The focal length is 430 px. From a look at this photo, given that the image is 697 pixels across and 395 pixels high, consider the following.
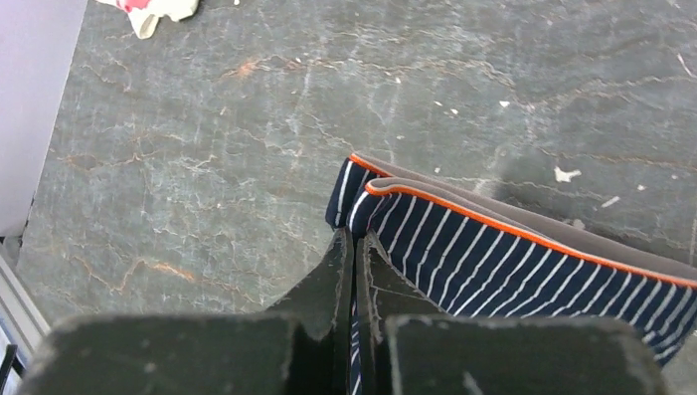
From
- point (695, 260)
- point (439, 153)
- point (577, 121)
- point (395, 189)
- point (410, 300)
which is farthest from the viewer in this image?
point (439, 153)

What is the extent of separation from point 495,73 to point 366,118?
0.259 ft

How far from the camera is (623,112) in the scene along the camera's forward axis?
0.186 m

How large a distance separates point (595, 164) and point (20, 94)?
1.934 ft

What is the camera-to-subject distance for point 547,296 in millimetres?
165

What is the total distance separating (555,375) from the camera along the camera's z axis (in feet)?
0.102

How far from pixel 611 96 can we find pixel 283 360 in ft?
0.679

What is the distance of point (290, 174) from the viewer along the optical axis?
0.291m

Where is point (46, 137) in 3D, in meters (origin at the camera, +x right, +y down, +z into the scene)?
(-0.367, -0.073, 0.528)

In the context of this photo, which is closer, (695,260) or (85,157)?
(695,260)

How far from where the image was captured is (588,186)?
19.3 cm

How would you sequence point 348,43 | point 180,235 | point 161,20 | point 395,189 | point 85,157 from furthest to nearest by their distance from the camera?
point 85,157
point 161,20
point 180,235
point 348,43
point 395,189

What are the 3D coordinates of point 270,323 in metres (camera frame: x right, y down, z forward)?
(-0.006, 0.010, 0.034)

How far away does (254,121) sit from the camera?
312mm

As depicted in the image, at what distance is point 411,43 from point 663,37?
121 mm

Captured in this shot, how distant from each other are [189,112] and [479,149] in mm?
242

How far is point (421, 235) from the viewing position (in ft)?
0.508

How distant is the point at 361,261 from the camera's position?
0.112 metres

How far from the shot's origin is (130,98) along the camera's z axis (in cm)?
40.2

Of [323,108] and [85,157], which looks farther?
[85,157]

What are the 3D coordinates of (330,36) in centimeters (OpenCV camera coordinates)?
(-1.1, -10.4, 27.6)

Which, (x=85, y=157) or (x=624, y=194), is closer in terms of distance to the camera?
(x=624, y=194)

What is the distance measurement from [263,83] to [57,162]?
0.313 metres
